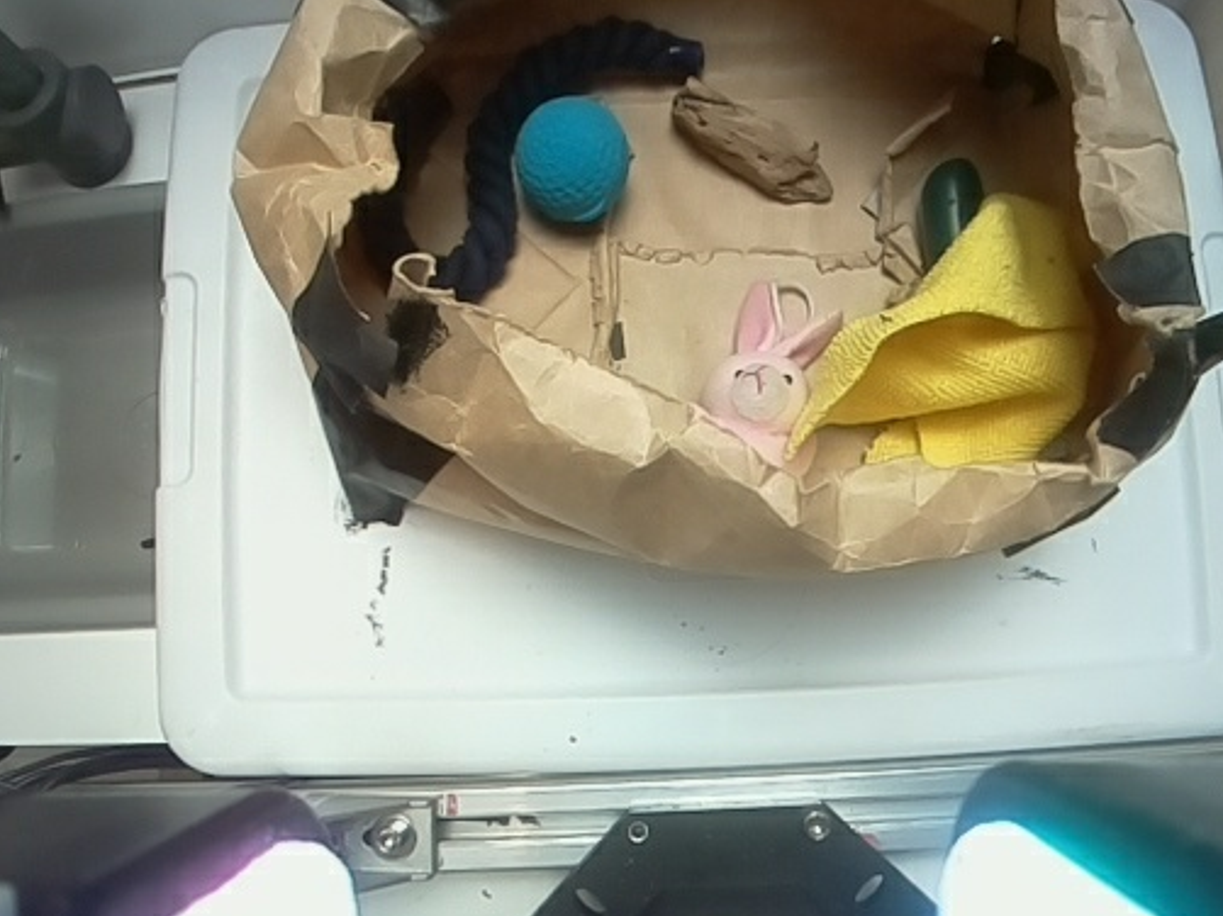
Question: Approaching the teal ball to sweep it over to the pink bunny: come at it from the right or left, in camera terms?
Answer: left

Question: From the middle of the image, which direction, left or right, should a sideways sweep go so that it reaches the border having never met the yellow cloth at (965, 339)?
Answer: left

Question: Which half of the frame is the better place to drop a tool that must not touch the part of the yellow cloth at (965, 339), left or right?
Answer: left

